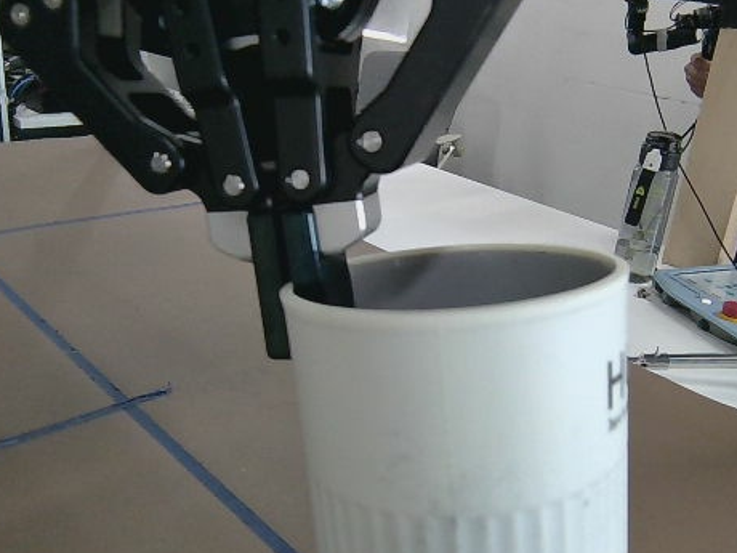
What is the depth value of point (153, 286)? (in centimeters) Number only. 76.5
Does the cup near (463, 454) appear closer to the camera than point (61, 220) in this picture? Yes
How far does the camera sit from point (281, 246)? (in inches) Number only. 7.5
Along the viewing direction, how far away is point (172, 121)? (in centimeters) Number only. 20.6
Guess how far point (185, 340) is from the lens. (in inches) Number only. 26.2
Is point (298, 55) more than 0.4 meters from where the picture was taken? No
